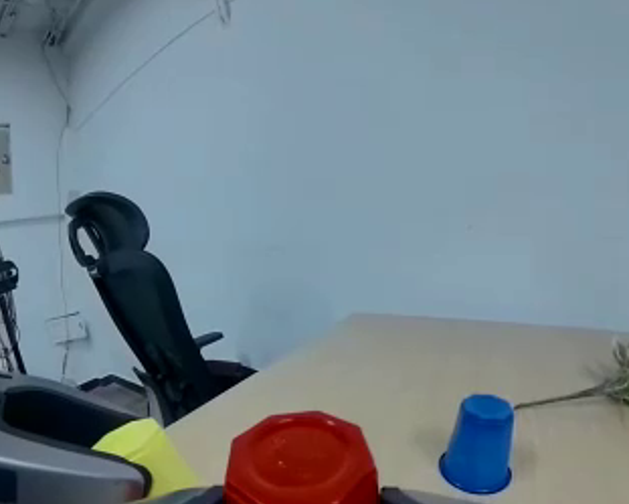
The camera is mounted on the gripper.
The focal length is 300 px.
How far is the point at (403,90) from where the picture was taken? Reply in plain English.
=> I'd say 37.5 in.
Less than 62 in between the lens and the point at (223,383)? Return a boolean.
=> true
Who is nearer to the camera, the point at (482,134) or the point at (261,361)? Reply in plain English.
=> The point at (482,134) is in front.
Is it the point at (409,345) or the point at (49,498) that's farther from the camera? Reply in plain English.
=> The point at (409,345).
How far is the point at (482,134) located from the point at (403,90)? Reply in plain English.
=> roughly 11.0 in
